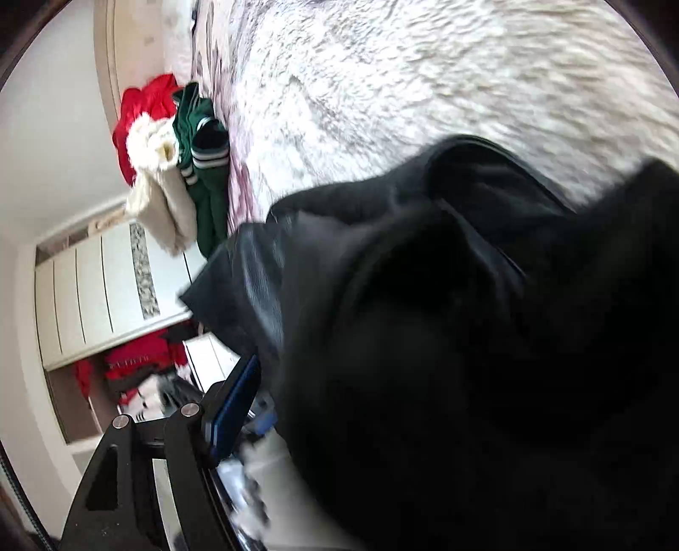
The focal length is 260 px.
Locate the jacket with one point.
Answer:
[467, 339]

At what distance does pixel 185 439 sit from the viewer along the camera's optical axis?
2.29 inches

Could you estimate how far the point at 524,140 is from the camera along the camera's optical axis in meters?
0.068

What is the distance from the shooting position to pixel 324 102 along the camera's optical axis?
15.6 centimetres

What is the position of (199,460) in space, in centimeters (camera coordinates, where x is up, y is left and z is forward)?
(-5.0, 3.9, 5.3)

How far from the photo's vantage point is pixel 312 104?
0.168 metres

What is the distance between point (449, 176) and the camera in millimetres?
89

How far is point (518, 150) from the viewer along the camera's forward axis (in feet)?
0.236

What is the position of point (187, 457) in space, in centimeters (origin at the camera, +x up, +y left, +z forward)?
(-4.9, 4.1, 5.2)

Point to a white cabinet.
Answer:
(98, 292)

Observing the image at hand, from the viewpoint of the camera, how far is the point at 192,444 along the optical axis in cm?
5.7

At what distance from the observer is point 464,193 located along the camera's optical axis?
0.089m
